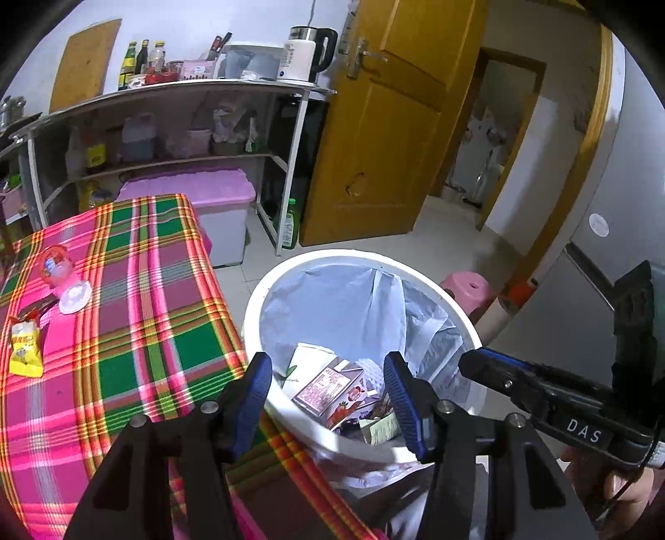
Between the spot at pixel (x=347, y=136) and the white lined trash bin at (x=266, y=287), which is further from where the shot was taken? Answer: spot at pixel (x=347, y=136)
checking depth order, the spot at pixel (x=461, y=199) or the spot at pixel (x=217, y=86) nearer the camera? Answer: spot at pixel (x=217, y=86)
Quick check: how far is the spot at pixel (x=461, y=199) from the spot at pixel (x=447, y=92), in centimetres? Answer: 215.0
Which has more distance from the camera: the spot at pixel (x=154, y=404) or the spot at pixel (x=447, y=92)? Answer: spot at pixel (x=447, y=92)
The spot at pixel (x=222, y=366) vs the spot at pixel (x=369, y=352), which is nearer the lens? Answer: spot at pixel (x=222, y=366)
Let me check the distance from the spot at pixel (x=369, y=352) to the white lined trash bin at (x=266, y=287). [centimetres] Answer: 19.2
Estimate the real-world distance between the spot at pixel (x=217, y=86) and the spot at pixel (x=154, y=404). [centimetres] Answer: 86.4
